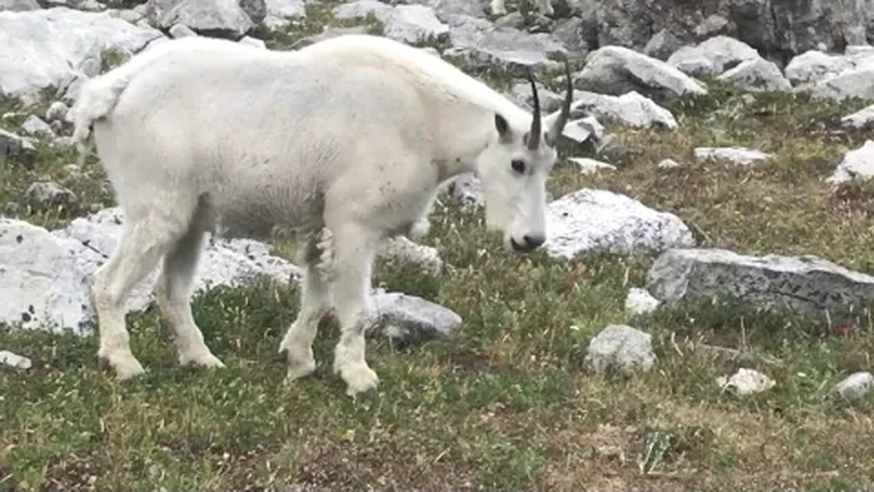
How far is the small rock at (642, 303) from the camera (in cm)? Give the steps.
Opposite edges: (624, 302), (661, 302)
Actual size ≈ 30.4 cm
Size in pixels = 661 − 624 = 37 px
Focal length ≈ 1530 px
Distance = focal length × actual size ÷ size in pixels = 1530 × 30.4 ÷ 37 = 1257.1 cm
